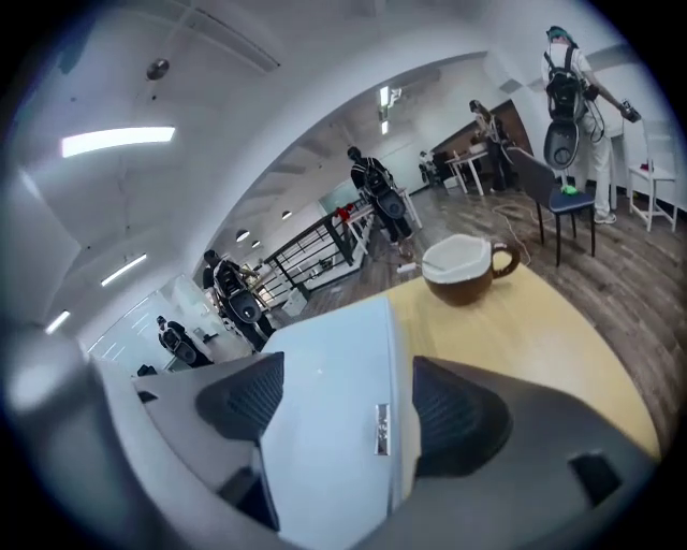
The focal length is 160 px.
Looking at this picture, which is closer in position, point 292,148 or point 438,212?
point 292,148

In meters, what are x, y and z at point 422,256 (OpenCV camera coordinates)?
(0.952, -0.253, 1.901)

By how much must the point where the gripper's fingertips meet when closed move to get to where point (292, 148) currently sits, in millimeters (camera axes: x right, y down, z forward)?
(-809, -1995, 1909)

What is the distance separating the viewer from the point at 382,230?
3.031 m

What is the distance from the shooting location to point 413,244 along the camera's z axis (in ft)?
7.653

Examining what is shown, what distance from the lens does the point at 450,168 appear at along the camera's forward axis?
14.230 ft

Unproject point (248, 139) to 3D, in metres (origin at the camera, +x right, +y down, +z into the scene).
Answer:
(-1.566, -2.203, 1.887)

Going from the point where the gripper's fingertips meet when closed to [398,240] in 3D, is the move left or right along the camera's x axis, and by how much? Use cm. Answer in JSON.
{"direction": "right", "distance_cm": 88.5}

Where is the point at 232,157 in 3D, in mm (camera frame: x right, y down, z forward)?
(-1960, -2053, 2065)

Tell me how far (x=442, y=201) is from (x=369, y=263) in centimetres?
274.5

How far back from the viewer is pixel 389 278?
1873mm

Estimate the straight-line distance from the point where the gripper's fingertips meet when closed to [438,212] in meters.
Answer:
3.721

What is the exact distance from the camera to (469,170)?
327.2cm

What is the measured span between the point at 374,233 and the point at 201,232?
4320 millimetres

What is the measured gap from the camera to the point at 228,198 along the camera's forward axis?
2451 mm

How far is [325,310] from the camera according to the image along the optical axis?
210.3cm

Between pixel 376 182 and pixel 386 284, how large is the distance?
1493mm

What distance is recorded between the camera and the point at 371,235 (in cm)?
408.4

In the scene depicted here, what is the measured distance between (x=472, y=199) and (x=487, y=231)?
5.396 ft

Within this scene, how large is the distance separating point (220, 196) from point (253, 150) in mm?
1146

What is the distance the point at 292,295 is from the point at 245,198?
2027 millimetres

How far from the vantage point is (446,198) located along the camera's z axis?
3528 mm
